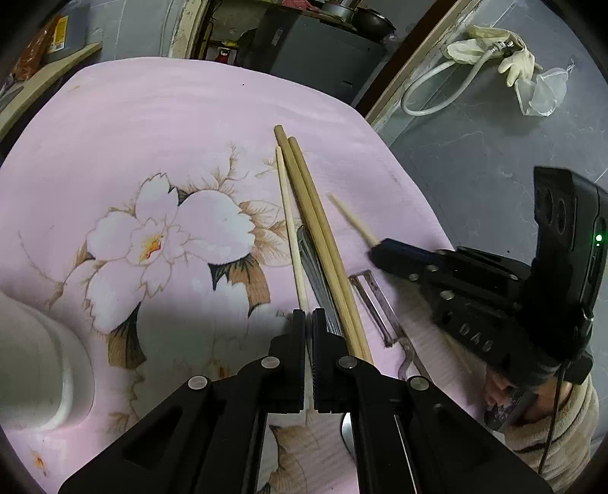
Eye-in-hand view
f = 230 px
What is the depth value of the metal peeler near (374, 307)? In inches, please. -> About 5.7 in
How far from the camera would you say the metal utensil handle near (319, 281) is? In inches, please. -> About 5.5 in
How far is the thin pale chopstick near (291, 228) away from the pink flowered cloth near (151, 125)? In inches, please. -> About 5.6 in
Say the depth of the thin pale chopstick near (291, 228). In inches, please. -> About 5.9 in
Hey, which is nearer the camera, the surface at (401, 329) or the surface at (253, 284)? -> The surface at (253, 284)
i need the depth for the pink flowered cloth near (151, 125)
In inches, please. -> About 5.3 in
